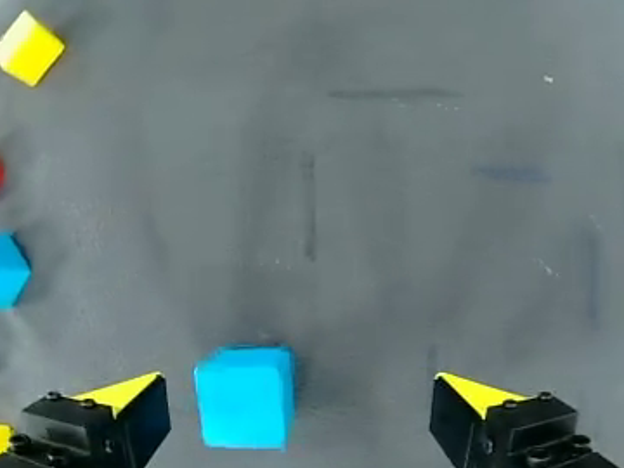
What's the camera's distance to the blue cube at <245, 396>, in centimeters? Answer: Somewhere near 11.1 cm.
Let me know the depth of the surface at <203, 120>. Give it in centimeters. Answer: About 15.0 cm from the camera.
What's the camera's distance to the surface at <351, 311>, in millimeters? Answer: Estimated at 140 mm.
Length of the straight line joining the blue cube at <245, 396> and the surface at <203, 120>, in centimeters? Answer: I'd say 11.3 cm.
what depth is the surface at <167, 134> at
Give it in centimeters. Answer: Depth: 15.1 cm.
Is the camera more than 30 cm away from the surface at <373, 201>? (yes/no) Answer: no
